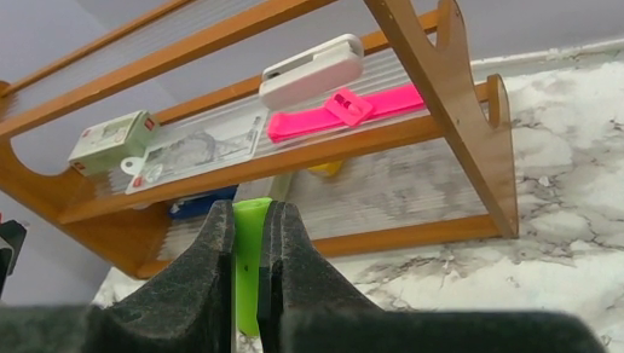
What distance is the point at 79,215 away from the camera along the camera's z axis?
0.590 metres

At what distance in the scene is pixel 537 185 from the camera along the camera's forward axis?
49.3cm

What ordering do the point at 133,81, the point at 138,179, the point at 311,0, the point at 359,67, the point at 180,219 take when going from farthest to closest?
the point at 180,219, the point at 138,179, the point at 359,67, the point at 133,81, the point at 311,0

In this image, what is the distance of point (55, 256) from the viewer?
0.749 m

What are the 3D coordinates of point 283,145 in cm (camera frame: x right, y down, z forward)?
(-2.6, -2.7, 46.1)

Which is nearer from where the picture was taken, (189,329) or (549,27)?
(189,329)

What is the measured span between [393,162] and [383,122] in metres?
0.200

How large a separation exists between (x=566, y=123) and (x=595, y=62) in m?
0.083

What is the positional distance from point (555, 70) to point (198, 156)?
386 millimetres

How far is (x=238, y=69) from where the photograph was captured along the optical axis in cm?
76.8

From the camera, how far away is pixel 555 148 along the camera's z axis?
50.7 cm

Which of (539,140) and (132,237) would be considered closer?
(539,140)

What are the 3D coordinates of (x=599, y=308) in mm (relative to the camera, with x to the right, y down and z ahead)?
(213, 98, 405)

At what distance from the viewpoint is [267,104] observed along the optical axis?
49.7 cm

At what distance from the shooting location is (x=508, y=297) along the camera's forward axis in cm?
44.5

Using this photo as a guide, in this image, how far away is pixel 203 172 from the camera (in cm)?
50.2

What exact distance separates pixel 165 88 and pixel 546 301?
0.654 meters
